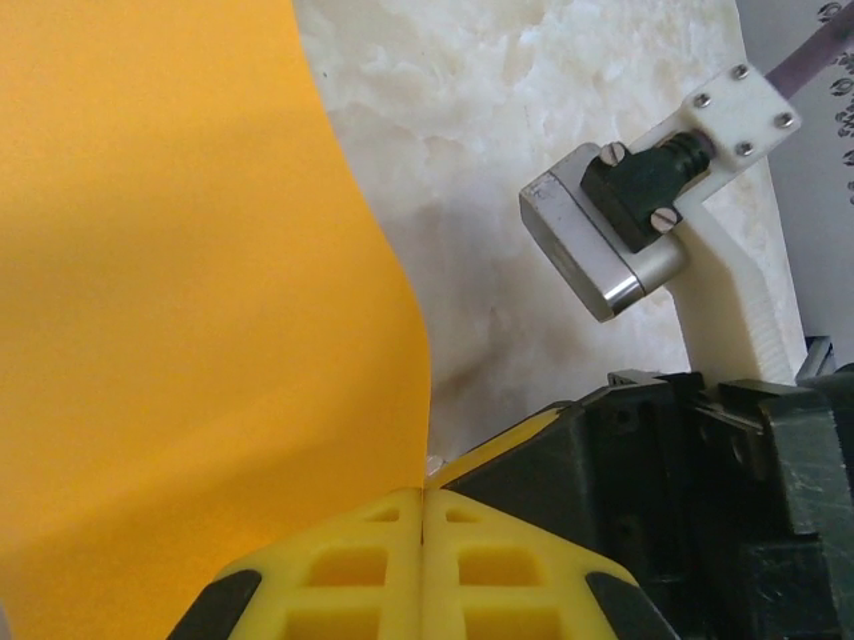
Where does the orange sheet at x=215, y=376 lie vertically with respect to the gripper's line of approach, according to the wrist camera? In inches, please. You need 0.2 in up.
In the approach direction, what's the distance between the fingertips and the orange sheet? In inches, please. About 1.5 in along the axis.
From the wrist camera, does the orange sheet show up left or right of the gripper? Left, as far as I can tell.
